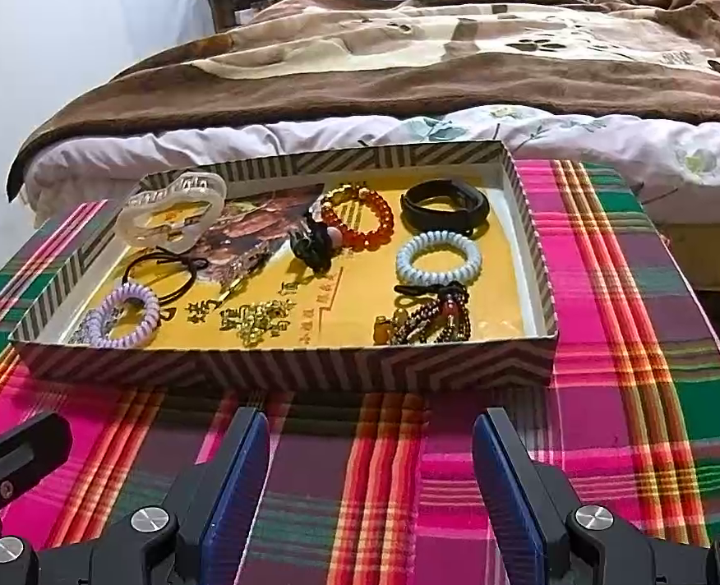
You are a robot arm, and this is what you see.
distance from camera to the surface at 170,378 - 0.26 m
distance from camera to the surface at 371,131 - 0.67 m
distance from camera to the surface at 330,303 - 0.30 m
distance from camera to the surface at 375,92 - 0.79 m
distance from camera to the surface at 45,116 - 1.44 m
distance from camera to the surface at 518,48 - 1.00 m
